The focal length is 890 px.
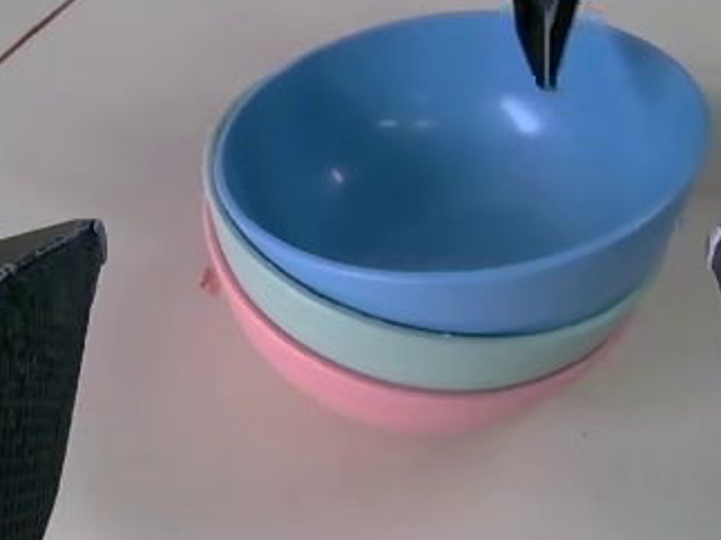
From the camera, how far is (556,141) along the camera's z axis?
0.911 feet

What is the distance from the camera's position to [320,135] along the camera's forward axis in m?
0.276

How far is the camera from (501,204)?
287mm

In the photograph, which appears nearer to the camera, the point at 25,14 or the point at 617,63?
the point at 617,63

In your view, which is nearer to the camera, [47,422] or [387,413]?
[47,422]

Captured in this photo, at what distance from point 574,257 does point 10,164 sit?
207 millimetres

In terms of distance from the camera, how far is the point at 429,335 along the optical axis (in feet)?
0.650

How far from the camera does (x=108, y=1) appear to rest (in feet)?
1.232

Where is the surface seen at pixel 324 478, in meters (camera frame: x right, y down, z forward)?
(-0.010, 0.057, 0.247)

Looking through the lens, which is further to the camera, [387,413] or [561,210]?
[561,210]

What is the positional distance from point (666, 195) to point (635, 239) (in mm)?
14

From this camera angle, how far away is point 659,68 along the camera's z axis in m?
0.242

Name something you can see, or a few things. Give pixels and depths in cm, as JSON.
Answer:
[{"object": "green bowl", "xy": [456, 346], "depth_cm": 19.9}, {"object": "pink bowl", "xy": [400, 393], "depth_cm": 21.2}]

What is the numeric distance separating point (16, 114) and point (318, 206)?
130 mm

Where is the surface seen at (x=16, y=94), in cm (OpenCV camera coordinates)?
(-13.3, -6.7, 32.9)

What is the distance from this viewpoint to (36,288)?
0.079m

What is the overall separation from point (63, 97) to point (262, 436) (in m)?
0.164

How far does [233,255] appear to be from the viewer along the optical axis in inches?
8.61
